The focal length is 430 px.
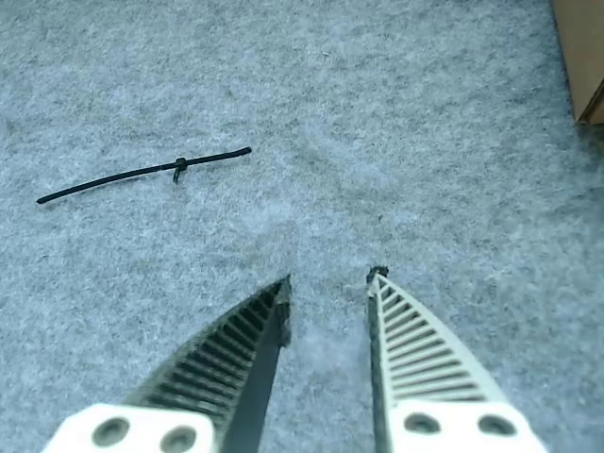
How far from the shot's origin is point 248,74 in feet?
0.699

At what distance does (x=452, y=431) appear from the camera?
72 millimetres

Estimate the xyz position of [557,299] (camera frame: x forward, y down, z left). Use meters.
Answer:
(0.147, 0.025, -0.088)

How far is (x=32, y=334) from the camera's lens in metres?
0.185

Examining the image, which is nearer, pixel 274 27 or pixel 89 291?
pixel 89 291

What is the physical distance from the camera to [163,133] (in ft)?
0.692

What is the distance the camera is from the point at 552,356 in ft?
0.462

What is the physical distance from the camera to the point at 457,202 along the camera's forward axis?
6.55 inches

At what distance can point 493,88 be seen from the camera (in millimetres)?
181

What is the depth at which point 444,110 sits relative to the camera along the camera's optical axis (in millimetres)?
182

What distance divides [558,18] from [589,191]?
0.253 feet

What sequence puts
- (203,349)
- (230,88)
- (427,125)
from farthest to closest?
(230,88) → (427,125) → (203,349)

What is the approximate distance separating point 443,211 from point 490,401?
0.096 meters

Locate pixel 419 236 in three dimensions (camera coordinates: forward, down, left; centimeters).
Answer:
(16.5, 0.4, -4.6)

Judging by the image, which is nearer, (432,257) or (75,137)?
(432,257)

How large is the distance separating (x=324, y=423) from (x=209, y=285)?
6.9 cm

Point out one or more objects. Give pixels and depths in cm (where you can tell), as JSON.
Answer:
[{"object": "cardboard box", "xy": [580, 57], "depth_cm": 15.6}, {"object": "black cable tie", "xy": [142, 172]}]

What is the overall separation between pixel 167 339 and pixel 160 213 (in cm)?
5.7
